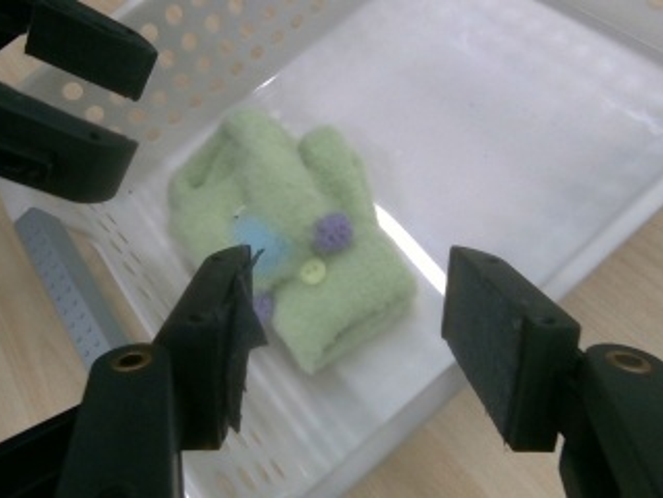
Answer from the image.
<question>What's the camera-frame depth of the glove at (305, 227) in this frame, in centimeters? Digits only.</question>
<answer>17.2</answer>
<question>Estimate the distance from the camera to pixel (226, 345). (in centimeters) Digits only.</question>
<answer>7.4</answer>
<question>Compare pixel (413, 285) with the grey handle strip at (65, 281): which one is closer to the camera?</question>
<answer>grey handle strip at (65, 281)</answer>
